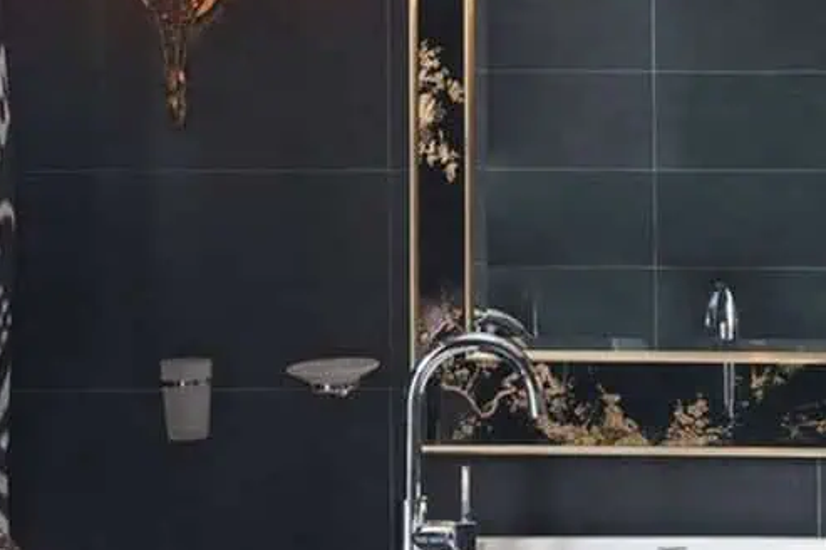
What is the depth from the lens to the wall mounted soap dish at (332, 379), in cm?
237.9
